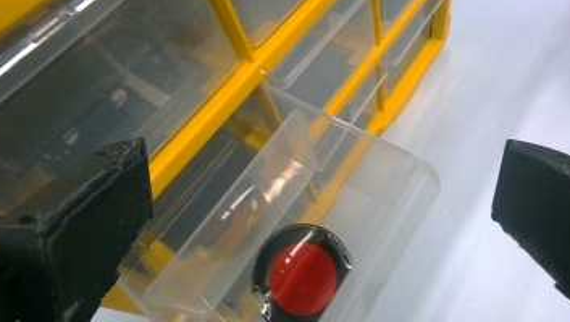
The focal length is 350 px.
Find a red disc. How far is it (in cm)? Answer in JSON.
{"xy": [304, 277], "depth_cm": 20.2}
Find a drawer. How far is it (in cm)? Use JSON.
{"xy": [99, 76], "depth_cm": 13.0}
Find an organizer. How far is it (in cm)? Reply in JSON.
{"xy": [317, 191], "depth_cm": 22.8}
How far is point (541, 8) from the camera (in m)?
0.431
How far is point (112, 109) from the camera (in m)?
0.138
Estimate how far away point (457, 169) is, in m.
0.349
